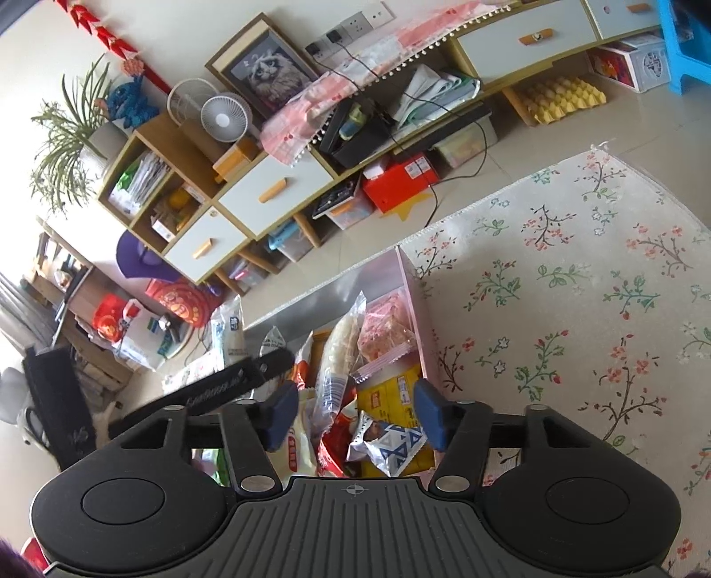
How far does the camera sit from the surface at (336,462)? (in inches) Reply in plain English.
Seen from the camera, the surface at (336,462) lies at a depth of 7.9 inches.
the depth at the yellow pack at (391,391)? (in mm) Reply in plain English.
Along the camera's viewing axis, the yellow pack at (391,391) is 227 millimetres out.
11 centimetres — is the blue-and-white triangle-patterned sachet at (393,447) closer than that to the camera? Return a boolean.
False
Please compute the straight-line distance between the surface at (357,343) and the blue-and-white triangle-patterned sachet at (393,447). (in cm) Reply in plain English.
Taking depth into account, the surface at (357,343) and the blue-and-white triangle-patterned sachet at (393,447) are 8.8 centimetres apart.
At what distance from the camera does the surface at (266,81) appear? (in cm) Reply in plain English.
Along the camera's viewing axis, the surface at (266,81) is 93.9 centimetres out.
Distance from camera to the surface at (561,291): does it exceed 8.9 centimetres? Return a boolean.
True
